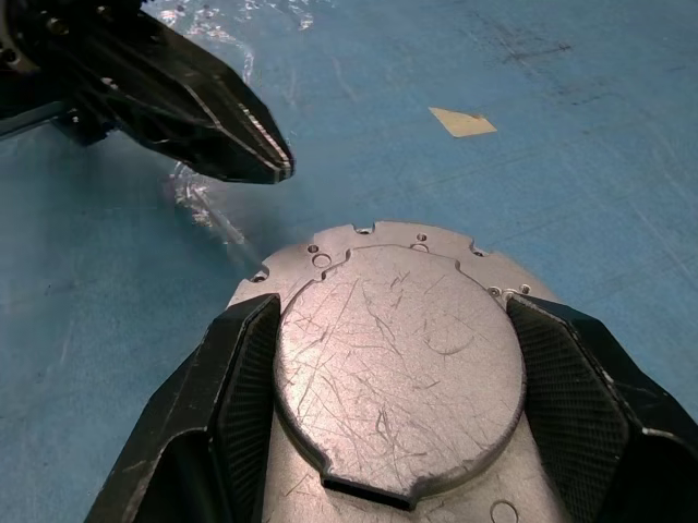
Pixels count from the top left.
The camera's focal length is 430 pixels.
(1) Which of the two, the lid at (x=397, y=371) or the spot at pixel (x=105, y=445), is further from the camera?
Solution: the spot at pixel (x=105, y=445)
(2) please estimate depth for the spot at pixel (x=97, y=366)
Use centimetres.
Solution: 14.4 centimetres
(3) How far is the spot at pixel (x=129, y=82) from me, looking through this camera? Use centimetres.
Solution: 11.3 centimetres
